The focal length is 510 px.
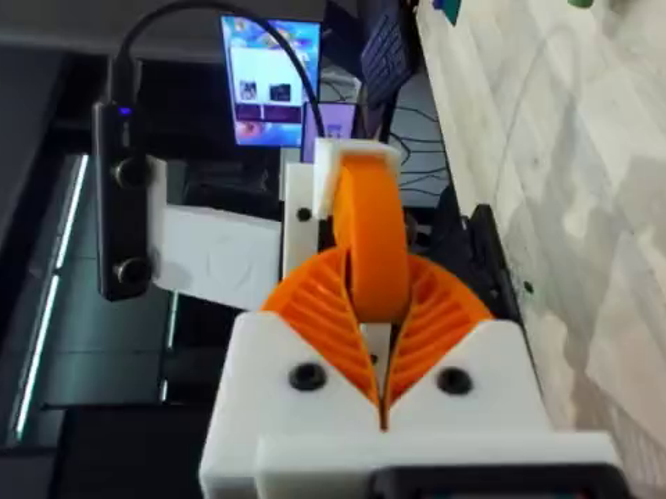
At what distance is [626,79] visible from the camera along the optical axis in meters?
0.278

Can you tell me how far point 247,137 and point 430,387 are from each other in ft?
8.332

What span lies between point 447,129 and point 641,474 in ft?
1.446

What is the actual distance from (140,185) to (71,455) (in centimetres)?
121.5

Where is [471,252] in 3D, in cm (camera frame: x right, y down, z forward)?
(12.8, 0.3, 46.1)

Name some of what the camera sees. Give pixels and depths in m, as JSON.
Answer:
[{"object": "desk", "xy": [645, 208], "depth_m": 0.260}]

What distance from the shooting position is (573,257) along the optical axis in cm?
32.8

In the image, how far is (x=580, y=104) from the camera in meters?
0.324

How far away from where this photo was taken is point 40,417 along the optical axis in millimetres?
2590

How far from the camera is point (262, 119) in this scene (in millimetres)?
2469

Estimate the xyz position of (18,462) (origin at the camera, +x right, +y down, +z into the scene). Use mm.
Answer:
(-852, 581, 1465)

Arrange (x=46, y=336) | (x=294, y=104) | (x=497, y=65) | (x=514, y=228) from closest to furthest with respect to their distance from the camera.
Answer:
(x=514, y=228) → (x=497, y=65) → (x=294, y=104) → (x=46, y=336)

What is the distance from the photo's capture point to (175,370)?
2.866 meters

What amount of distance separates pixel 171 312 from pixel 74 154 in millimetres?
1125

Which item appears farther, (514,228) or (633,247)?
(514,228)

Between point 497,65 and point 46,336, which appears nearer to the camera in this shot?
point 497,65

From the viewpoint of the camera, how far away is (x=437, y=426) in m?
0.127

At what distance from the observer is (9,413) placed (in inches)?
98.62
